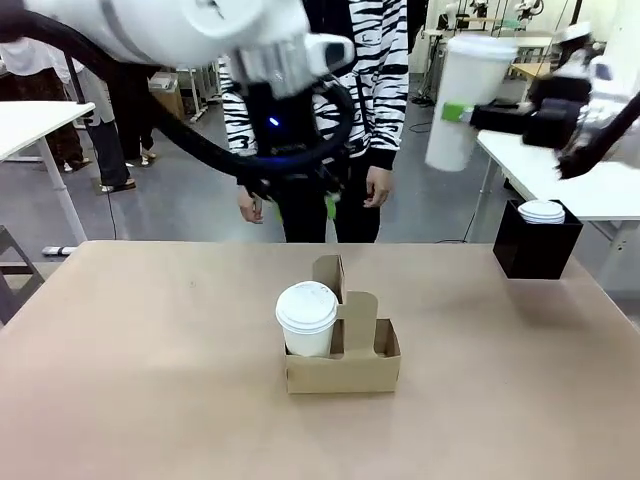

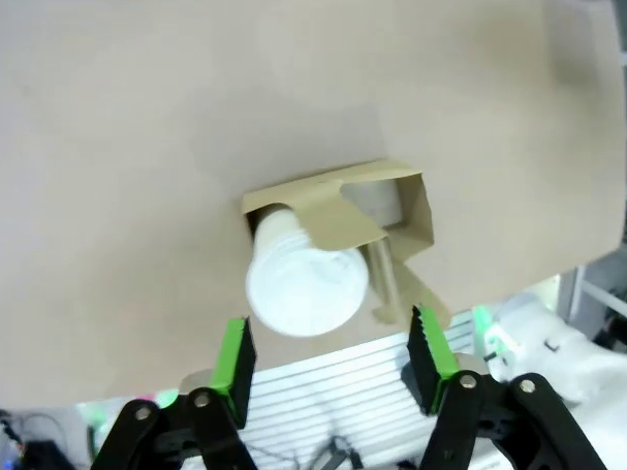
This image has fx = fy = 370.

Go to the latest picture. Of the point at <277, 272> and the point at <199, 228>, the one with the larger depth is the point at <199, 228>.
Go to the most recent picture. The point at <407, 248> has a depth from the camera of 41.1 centimeters.
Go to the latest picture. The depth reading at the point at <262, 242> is 28.2 centimeters.
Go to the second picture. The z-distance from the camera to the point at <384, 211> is 45.0 centimeters.
